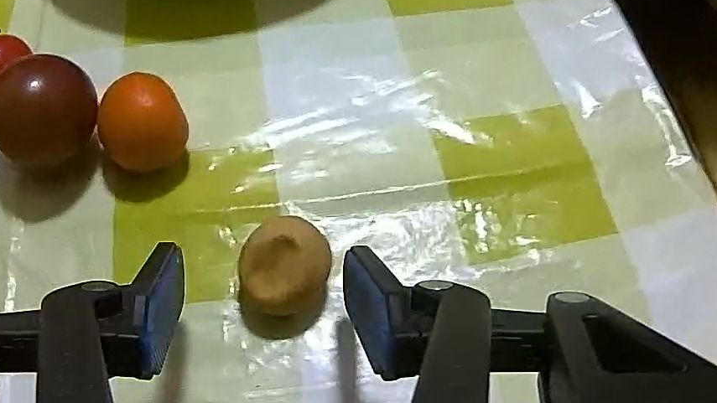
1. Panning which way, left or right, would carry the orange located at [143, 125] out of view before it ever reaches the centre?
Right.
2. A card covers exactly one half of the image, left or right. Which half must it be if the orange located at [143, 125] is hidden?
Left.
